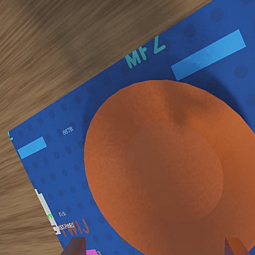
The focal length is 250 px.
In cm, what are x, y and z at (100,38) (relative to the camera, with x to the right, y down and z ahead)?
(-2.4, -8.1, 23.2)

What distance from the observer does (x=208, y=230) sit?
211mm

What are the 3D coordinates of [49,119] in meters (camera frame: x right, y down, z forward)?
(-0.087, -0.009, 0.293)

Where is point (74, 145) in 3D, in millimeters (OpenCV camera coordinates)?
(-58, 20, 283)

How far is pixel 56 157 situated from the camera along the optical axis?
30.4cm

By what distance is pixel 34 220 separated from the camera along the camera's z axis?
36.3 cm

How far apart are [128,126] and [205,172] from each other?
79 mm

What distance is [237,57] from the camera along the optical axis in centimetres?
17.5

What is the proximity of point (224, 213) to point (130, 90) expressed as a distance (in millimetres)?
127

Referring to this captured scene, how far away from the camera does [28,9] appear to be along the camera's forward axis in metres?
0.269

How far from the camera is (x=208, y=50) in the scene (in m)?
0.184

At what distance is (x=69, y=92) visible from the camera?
0.267 m

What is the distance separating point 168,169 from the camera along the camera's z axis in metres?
0.222

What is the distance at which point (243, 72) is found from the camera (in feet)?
0.574
